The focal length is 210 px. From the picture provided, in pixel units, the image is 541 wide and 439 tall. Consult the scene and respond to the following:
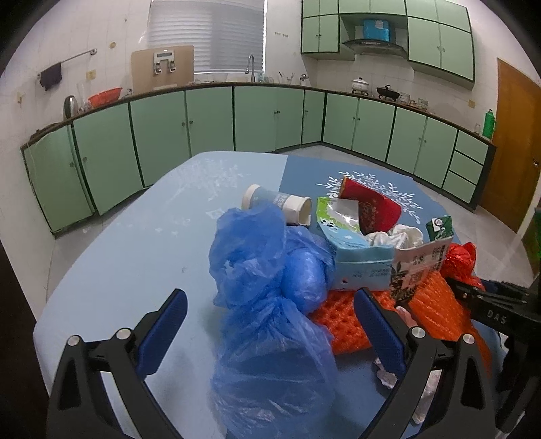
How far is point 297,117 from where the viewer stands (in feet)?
6.748

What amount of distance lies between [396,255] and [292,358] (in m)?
0.111

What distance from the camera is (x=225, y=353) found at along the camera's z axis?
110 mm

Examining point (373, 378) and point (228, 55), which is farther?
point (228, 55)

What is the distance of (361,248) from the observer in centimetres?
13.1

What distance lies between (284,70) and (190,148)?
71.23 inches

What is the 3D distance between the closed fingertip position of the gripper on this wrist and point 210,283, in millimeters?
85

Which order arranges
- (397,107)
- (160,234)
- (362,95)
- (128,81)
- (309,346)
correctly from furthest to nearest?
(362,95)
(397,107)
(128,81)
(160,234)
(309,346)

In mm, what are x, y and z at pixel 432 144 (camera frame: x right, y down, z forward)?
(1633, -871, 1485)

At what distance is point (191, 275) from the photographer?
0.645 feet

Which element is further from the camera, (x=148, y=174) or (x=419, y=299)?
(x=148, y=174)

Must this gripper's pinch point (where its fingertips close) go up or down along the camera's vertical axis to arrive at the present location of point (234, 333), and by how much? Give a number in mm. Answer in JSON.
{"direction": "down", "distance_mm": 28}

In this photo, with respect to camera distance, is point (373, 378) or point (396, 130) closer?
point (373, 378)

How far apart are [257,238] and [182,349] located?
10.9cm

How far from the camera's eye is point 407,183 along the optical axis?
406 millimetres

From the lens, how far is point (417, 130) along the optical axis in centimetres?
155.0

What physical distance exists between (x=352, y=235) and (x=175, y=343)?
0.184 m

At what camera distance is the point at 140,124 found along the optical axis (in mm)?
1113

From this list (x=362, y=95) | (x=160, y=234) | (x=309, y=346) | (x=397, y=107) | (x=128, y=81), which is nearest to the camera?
(x=309, y=346)

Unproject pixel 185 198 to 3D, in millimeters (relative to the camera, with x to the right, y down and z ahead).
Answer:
(-142, -53, 320)

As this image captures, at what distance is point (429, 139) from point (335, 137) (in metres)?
1.205

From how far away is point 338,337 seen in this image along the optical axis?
11.9cm

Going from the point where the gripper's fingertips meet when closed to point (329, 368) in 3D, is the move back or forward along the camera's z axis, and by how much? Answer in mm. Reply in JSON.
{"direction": "back", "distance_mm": 38}

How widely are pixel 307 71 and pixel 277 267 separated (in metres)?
3.322

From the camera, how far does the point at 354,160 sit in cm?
212.5

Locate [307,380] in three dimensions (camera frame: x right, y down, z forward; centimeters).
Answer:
(2.0, 8.3, 9.1)

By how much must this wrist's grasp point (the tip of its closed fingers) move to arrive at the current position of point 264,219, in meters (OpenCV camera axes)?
(-0.003, -0.042, 0.001)
